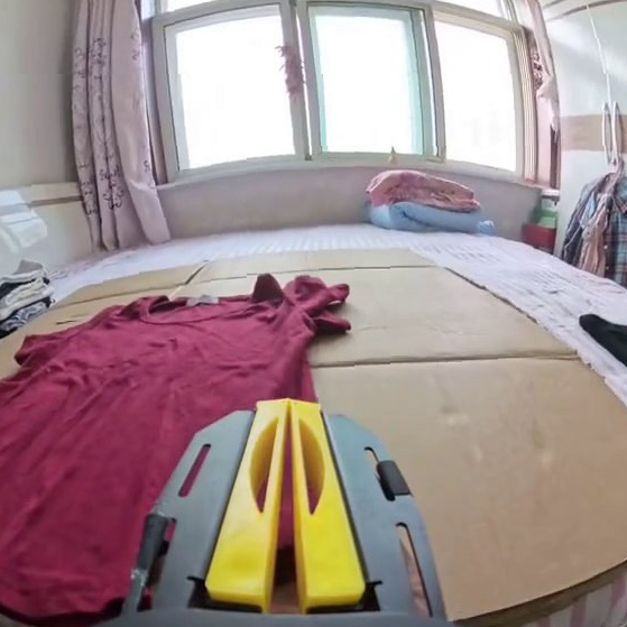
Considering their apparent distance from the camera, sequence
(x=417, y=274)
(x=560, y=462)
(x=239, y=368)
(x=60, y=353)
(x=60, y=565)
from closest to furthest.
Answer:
(x=60, y=565) < (x=560, y=462) < (x=239, y=368) < (x=60, y=353) < (x=417, y=274)

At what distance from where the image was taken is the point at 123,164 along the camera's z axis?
1740 millimetres

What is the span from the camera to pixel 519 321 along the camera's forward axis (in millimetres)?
446

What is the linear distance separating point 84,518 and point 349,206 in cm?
216.9

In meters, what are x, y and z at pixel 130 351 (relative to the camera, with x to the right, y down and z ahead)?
(-0.249, 0.041, 0.382)

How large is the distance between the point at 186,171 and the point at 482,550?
2.620 m

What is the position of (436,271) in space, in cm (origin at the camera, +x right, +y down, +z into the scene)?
(29.2, -10.8, 73.3)

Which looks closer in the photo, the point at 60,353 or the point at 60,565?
the point at 60,565

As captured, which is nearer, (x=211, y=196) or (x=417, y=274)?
(x=417, y=274)

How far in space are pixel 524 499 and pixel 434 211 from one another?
1701 mm

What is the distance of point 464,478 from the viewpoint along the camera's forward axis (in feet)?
0.595

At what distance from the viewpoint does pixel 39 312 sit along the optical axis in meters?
0.787

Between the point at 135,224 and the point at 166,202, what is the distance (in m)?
0.257

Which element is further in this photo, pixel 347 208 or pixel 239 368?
pixel 347 208

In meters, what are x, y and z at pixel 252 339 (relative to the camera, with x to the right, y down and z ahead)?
(-0.077, 0.031, 0.395)

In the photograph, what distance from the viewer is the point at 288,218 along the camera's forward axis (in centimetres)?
210.4

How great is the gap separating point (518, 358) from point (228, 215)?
2.029m

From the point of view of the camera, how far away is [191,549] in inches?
2.00

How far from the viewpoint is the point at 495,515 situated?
0.494ft

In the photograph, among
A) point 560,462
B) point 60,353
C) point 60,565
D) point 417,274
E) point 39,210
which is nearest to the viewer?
point 60,565

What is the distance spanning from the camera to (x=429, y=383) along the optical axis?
0.294 m

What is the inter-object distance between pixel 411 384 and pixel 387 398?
3.7cm

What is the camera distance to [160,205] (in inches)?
75.51
